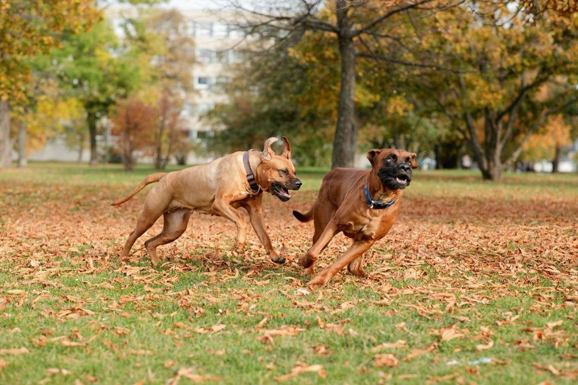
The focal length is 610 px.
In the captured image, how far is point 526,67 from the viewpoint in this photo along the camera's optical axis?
25312mm

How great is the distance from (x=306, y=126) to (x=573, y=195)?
20286 mm

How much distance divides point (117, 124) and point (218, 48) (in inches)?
443

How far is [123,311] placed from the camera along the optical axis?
5336 millimetres

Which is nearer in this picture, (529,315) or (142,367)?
(142,367)

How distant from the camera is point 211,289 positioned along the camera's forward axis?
20.1ft

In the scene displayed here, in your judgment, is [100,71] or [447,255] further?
[100,71]

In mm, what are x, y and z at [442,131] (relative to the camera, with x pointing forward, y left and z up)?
(44281, -11211, 4411)

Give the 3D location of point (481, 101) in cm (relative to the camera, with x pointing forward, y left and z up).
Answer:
(2483, -788, 373)

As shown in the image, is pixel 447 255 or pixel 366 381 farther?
pixel 447 255

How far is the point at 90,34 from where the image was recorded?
37.2 metres

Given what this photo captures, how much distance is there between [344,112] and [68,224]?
11.0 m

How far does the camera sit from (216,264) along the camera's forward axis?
24.9 feet

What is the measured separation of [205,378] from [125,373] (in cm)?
54

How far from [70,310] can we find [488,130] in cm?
2707

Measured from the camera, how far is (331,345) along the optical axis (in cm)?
442

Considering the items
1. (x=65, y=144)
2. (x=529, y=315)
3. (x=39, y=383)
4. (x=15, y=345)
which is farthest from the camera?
(x=65, y=144)

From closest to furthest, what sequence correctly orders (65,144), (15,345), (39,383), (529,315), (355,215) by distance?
1. (39,383)
2. (15,345)
3. (529,315)
4. (355,215)
5. (65,144)

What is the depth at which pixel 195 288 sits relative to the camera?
6172 mm

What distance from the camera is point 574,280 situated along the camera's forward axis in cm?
657

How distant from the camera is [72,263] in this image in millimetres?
7547

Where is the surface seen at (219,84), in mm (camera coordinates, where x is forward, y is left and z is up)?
(45719, 5221, 8109)

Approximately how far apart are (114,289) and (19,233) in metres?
4.75
